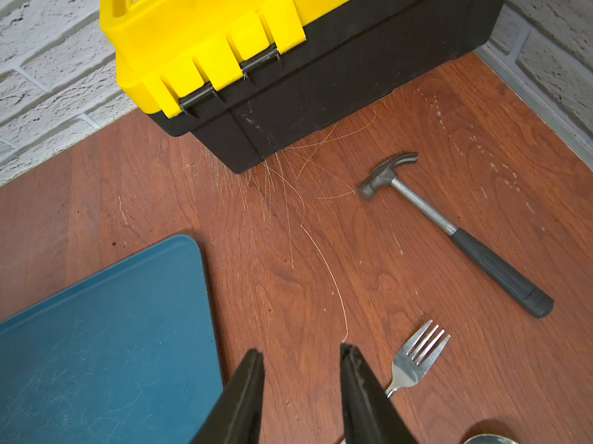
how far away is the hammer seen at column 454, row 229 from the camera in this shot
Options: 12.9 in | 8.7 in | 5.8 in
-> 8.7 in
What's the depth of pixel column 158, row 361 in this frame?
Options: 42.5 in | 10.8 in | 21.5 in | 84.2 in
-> 10.8 in
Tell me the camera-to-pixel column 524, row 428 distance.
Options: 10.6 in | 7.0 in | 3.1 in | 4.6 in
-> 7.0 in
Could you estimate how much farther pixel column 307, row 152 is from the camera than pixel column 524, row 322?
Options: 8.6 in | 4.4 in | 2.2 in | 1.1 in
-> 4.4 in
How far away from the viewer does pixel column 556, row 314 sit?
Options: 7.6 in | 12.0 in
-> 7.6 in
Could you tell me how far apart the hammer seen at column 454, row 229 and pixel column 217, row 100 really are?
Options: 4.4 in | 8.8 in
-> 8.8 in
